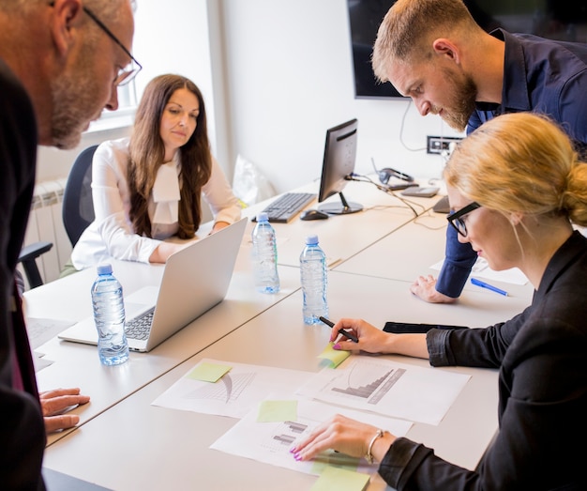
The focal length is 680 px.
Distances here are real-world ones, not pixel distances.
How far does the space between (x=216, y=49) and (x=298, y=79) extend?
0.57 meters

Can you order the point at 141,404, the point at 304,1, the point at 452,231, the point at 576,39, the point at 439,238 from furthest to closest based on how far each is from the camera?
the point at 304,1, the point at 576,39, the point at 439,238, the point at 452,231, the point at 141,404

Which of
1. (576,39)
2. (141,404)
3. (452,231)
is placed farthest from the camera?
(576,39)

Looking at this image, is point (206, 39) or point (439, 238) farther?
point (206, 39)

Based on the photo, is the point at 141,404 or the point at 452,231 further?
the point at 452,231

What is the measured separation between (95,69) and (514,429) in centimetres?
81

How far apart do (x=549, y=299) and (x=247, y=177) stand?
10.7 feet

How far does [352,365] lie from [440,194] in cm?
185

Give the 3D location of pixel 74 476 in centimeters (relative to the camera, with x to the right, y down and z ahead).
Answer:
(-39, 41, 121)

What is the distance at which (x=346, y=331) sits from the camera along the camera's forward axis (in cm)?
166

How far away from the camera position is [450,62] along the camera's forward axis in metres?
1.89

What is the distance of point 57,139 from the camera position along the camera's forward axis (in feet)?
3.08

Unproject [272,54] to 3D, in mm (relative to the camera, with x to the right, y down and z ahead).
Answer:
(-125, -1125, 4047)

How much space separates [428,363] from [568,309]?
55cm

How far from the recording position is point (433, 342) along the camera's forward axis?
158cm

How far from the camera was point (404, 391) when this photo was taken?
1451 millimetres

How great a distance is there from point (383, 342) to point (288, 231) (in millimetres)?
1189

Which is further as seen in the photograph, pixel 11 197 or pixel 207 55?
pixel 207 55

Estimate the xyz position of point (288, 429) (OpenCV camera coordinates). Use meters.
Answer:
(-0.01, 0.36, 1.32)

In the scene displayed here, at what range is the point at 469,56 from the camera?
1892 millimetres

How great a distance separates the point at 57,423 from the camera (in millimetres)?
1360

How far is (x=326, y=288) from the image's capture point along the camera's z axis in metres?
2.02

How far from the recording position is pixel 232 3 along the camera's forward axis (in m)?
4.10
